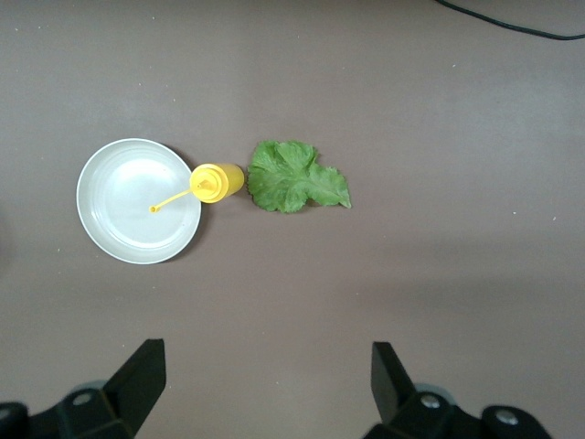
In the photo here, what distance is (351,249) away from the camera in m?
0.578

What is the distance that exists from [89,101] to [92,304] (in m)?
0.338

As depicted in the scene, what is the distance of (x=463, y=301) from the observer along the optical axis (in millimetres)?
586

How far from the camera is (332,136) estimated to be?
552 millimetres

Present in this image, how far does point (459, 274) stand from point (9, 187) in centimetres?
75.6

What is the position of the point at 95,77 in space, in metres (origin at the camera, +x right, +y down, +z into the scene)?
(-0.312, -0.225, 0.548)

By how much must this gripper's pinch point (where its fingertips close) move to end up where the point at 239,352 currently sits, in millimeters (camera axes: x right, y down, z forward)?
(-86, 169, 449)

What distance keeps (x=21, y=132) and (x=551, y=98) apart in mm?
834

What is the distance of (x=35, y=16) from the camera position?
21.15 inches

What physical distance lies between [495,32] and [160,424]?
85.9 cm

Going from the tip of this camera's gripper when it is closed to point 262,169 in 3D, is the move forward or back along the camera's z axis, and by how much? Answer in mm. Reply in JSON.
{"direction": "forward", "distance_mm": 388}

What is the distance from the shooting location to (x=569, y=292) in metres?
0.578

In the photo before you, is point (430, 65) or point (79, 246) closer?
point (430, 65)

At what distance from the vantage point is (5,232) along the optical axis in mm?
592

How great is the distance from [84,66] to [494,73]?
0.630 metres

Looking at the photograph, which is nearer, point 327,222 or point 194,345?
point 327,222

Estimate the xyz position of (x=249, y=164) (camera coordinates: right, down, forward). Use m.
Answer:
(-0.071, -0.090, 0.562)

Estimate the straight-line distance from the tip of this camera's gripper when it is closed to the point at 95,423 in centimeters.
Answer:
8.2

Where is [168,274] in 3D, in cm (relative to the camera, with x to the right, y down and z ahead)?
(-21.3, 9.1, 59.5)

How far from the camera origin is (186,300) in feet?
1.972

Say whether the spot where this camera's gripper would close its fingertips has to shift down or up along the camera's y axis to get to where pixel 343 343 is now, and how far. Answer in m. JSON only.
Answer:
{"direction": "down", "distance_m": 0.150}

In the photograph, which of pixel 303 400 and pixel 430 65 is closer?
pixel 430 65

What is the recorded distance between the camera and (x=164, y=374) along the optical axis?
0.490 ft

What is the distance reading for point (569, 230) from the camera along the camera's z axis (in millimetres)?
563

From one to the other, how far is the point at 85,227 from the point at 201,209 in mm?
184
